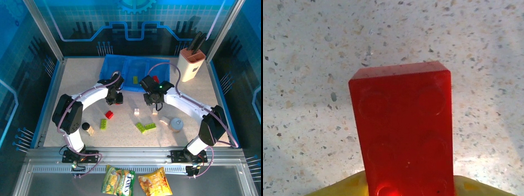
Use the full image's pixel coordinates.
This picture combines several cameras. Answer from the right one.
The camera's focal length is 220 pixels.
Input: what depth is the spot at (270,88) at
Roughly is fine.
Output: 0.13 m.
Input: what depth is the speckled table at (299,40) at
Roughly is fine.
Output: 0.13 m.
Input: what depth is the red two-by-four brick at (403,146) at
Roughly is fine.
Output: 0.07 m.
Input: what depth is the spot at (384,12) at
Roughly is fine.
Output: 0.12 m.
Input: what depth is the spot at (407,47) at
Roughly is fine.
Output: 0.13 m.
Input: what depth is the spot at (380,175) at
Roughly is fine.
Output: 0.08 m.
